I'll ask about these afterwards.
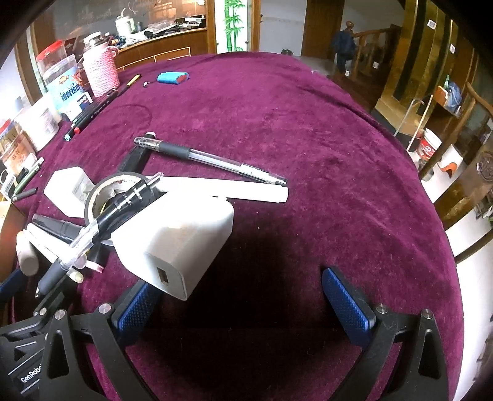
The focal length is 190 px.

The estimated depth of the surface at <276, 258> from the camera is 11.9 centimetres.
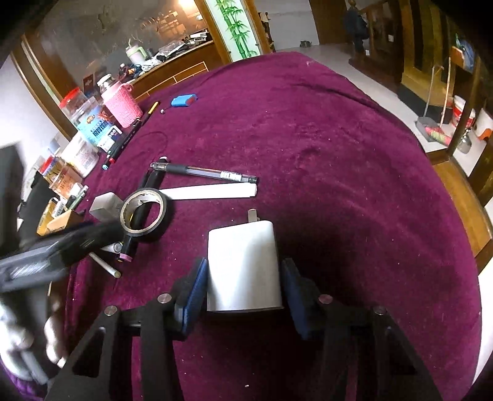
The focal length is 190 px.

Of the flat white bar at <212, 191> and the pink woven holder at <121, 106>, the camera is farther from the pink woven holder.
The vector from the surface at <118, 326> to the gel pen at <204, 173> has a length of 16.7 centimetres.
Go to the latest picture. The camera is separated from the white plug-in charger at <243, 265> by 11.0 centimetres.
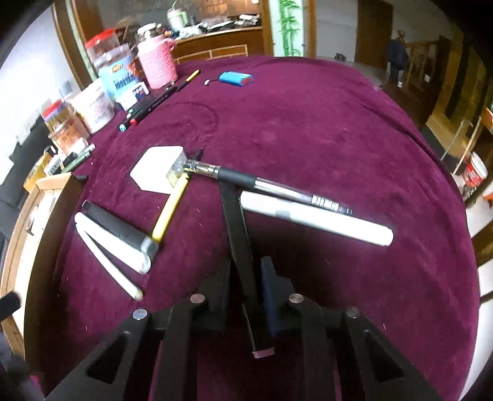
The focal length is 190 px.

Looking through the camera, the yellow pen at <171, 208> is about 16.0 centimetres away.
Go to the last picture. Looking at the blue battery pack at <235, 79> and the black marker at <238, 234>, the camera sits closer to the black marker.
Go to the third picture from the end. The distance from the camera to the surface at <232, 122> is 20.1 centimetres.
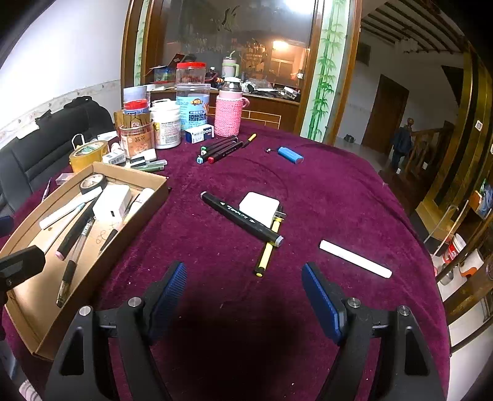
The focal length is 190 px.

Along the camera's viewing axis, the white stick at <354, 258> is 22.9 centimetres out.
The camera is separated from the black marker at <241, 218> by 25.4 centimetres.
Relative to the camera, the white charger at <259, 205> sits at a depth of 26.9 centimetres.
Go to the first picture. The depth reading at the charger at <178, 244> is 8.0 centimetres.
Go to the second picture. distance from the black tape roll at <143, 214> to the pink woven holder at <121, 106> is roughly 42.3 centimetres
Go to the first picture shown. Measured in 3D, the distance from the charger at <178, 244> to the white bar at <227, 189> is 6.5 centimetres.
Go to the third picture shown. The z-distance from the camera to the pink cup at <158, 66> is 31.8 centimetres.
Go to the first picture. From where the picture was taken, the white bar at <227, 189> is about 13.5 centimetres away.
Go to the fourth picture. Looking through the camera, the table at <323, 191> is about 37.4 centimetres away.
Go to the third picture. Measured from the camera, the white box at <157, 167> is 16.6 centimetres away.
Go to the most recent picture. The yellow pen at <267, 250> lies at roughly 22.8 centimetres from the camera.
